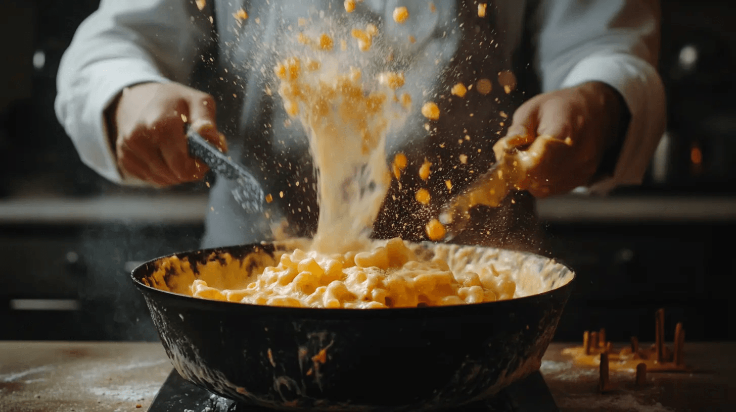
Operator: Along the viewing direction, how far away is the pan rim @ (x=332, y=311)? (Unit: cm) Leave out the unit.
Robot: 73.9
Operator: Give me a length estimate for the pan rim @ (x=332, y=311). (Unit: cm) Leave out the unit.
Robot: 34.0
